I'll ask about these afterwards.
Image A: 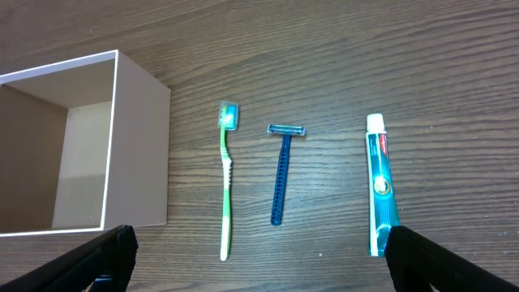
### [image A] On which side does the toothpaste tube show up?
Right.

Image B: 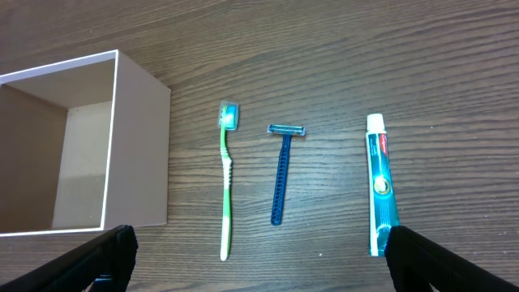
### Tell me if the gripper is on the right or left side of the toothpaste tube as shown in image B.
Left.

